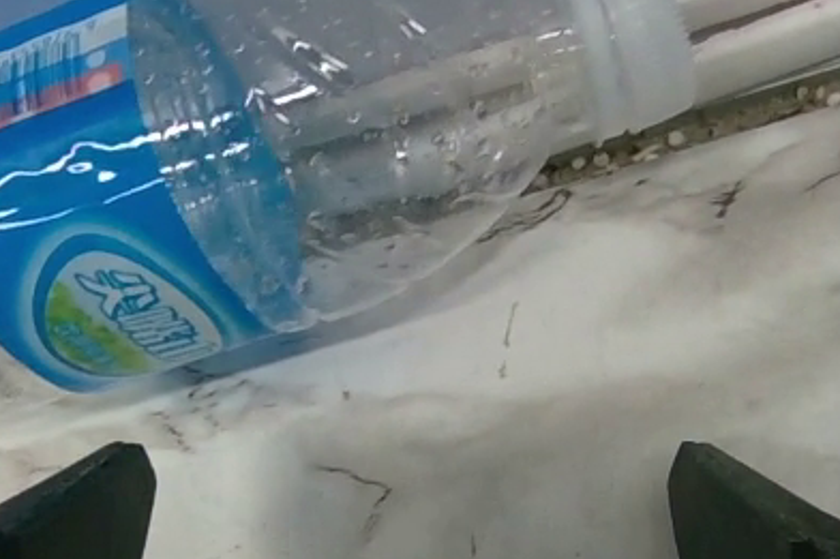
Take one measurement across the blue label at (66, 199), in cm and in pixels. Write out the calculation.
True span ≈ 5.7 cm
Endpoints: (8, 30), (127, 377)
Apparent span = √((127 - 8)² + (377 - 30)²) = 367 px
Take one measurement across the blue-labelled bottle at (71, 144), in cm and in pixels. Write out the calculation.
True span ≈ 5.9 cm
Endpoints: (32, 18), (143, 376)
Apparent span = √((143 - 32)² + (376 - 18)²) = 375 px
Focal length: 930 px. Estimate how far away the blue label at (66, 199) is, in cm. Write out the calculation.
Depth = focal length · true span / apparent span = 930 · 5.7 / 367 = 14.4 cm
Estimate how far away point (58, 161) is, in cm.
13.1
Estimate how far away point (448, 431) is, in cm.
17.3
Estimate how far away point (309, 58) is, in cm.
13.9
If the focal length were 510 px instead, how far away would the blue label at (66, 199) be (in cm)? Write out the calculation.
Depth = focal length · true span / apparent span = 510 · 5.7 / 367 = 7.9 cm
